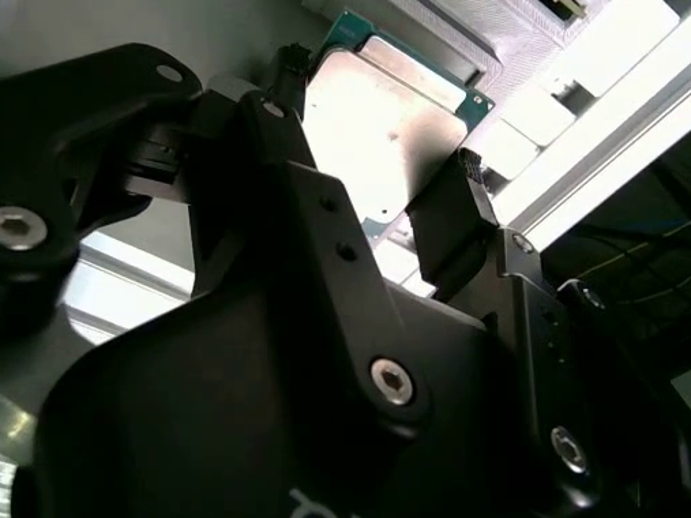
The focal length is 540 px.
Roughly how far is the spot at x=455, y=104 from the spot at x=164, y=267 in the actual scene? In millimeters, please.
approx. 148 mm

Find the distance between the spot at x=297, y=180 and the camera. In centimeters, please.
approx. 9.4 cm

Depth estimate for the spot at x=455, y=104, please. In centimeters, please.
approx. 15.3 cm

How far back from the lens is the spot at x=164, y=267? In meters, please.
approx. 0.238 m

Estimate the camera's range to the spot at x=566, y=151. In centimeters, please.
approx. 19.7 cm

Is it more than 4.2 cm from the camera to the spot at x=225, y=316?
yes

